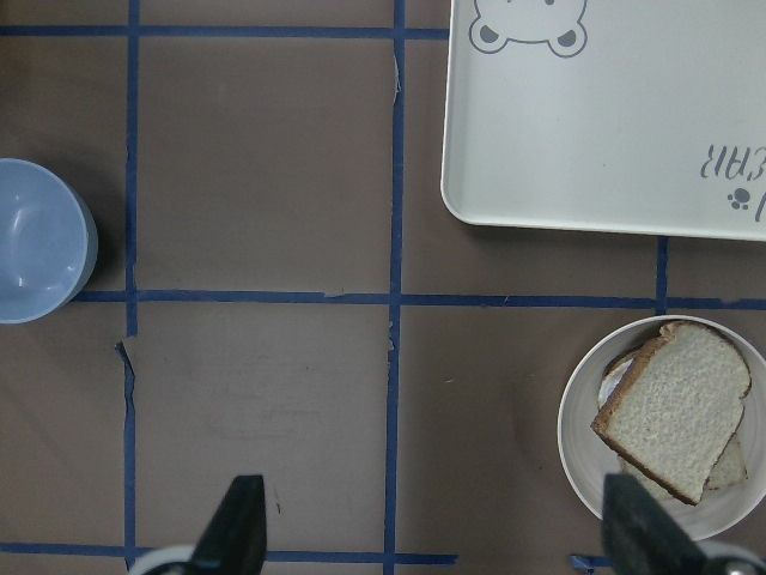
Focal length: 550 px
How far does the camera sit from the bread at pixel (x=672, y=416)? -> ~46.3 centimetres.
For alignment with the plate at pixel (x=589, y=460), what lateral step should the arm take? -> Right 16.8 centimetres.
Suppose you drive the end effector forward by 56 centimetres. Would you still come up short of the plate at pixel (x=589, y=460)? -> No.
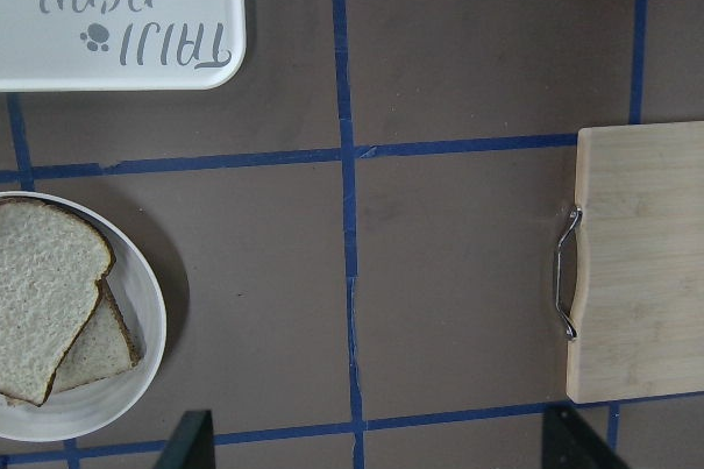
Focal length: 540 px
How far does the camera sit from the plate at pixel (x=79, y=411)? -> ~43.5 centimetres.
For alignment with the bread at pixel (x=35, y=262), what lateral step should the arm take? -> Left 22.8 centimetres.
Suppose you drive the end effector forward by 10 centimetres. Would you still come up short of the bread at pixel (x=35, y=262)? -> Yes.
